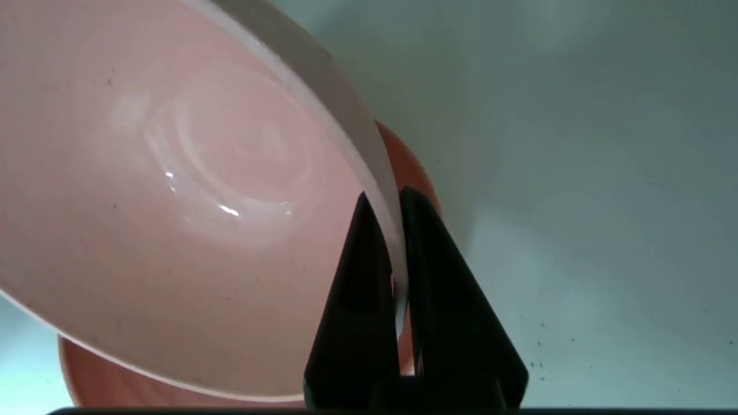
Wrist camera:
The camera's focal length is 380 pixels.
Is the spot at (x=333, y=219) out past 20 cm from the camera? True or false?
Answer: false
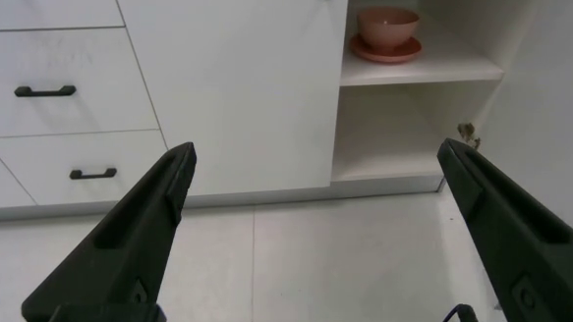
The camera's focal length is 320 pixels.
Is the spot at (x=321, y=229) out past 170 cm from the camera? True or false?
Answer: false
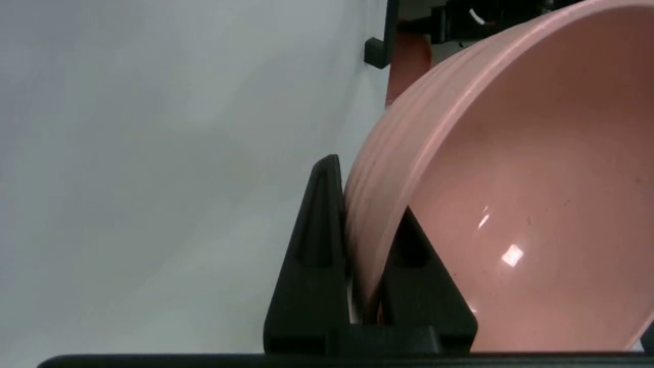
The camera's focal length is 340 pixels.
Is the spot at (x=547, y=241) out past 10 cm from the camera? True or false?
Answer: true
